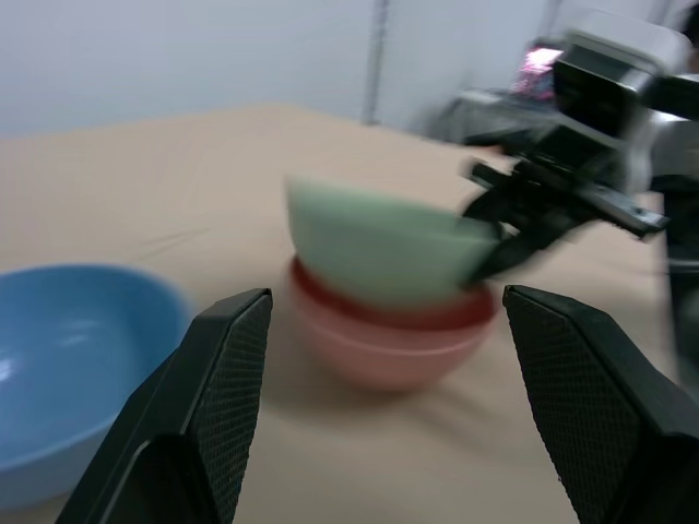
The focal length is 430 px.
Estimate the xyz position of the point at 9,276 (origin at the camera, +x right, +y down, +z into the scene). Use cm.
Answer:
(-20.0, 0.8, 24.9)

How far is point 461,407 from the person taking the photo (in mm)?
259

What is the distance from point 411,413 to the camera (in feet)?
0.83

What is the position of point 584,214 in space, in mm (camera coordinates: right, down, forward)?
(129, -27, 235)

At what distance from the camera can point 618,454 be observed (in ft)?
0.20

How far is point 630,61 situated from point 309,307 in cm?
19.8

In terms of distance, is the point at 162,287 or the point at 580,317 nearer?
the point at 580,317

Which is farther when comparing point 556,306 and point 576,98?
point 576,98

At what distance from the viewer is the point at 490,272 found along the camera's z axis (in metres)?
0.23

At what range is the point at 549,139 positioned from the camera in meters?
0.24

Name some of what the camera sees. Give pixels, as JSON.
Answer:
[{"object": "small round salmon-pink plastic bowl", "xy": [384, 344]}]

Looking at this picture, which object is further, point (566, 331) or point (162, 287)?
point (162, 287)

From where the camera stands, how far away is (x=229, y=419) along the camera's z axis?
7.0 centimetres

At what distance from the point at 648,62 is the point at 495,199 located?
3.88 inches

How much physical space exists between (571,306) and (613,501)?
0.03 m

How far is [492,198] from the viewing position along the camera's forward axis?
26.5 cm

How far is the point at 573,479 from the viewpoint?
0.235 feet
